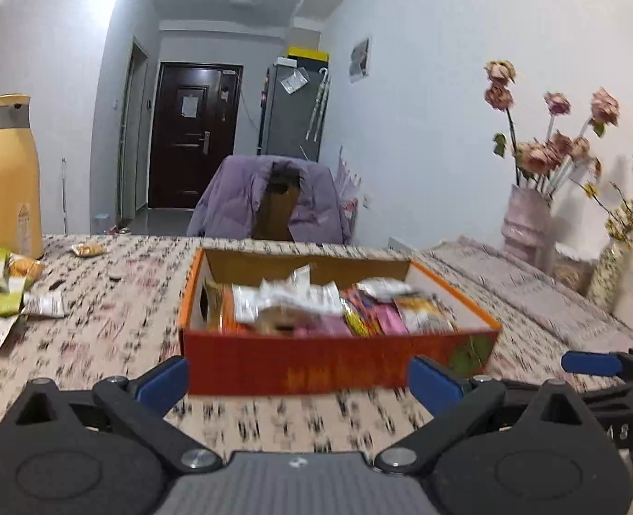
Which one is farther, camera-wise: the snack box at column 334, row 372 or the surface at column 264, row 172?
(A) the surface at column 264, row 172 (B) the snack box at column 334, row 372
A
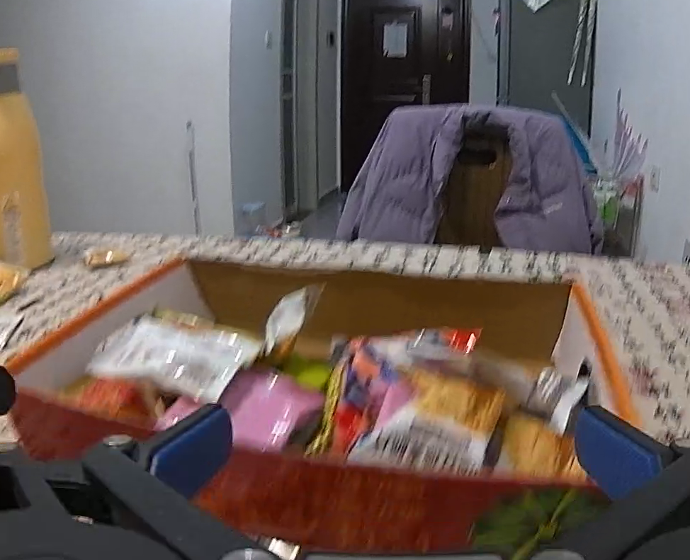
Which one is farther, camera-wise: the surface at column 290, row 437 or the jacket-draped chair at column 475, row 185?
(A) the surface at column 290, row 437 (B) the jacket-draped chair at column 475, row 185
B
